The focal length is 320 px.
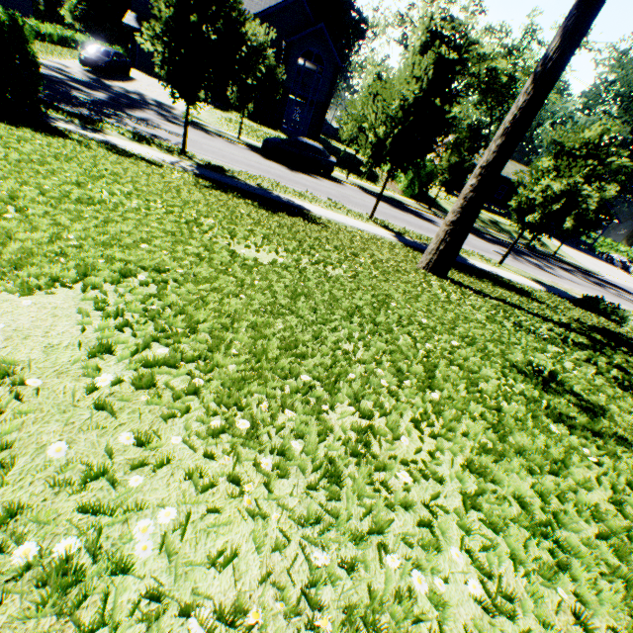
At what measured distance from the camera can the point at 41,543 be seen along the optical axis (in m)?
1.19

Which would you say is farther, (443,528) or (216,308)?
(216,308)

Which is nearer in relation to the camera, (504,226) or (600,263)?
(504,226)

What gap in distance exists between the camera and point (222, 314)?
2.86 meters

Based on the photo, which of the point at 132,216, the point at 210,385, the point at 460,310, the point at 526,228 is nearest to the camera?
the point at 210,385

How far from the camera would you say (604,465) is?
9.15ft

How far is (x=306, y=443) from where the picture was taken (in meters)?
1.98

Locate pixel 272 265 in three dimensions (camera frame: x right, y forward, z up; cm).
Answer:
(-65, 467, 75)

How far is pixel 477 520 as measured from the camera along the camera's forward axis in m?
1.91

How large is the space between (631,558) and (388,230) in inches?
495

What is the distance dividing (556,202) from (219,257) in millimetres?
14980

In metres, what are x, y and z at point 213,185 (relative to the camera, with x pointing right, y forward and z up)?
(-3.24, 9.92, 4.11)

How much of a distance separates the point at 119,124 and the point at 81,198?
12.1 metres

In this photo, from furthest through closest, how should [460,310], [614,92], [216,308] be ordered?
1. [614,92]
2. [460,310]
3. [216,308]

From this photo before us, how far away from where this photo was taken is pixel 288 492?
167 centimetres

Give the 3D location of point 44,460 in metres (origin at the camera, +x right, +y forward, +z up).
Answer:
(-1.23, 1.43, -0.65)

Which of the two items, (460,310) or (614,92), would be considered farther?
(614,92)

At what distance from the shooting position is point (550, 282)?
16.7 metres

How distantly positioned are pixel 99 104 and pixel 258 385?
66.2 feet

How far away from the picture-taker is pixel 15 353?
1.87 meters

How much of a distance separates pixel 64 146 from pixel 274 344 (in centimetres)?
857

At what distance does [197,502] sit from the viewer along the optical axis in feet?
4.84

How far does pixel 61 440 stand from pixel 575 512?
323cm
